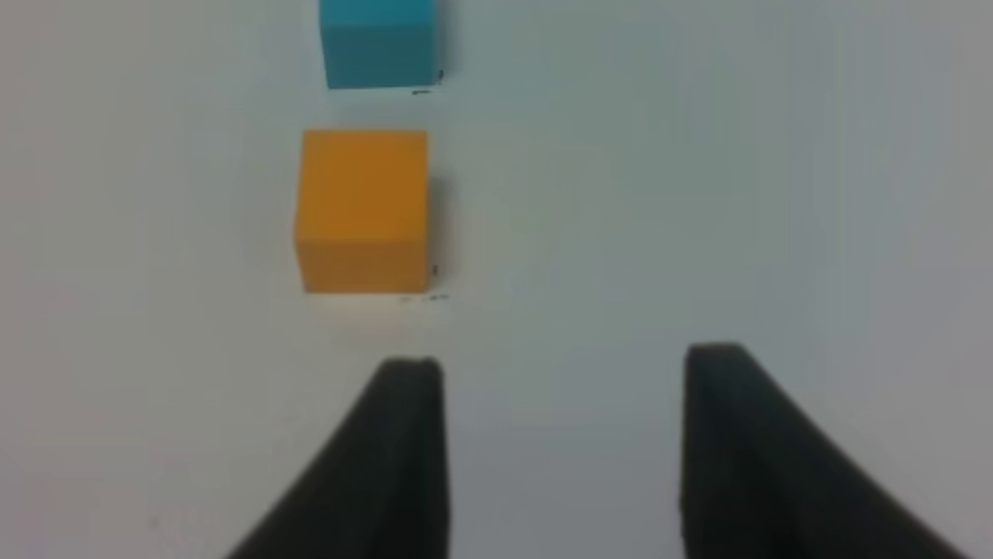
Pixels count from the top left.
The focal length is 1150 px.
My fingers vs the orange cube at (361, 211): how far apart, left to right, in m? Answer in JSON. Positive means right.

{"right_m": -0.044}

Tell me how far into the scene the orange cube at (361, 211) sits, measured from the camera. I need it in m. Answer in JSON.

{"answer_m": 0.361}

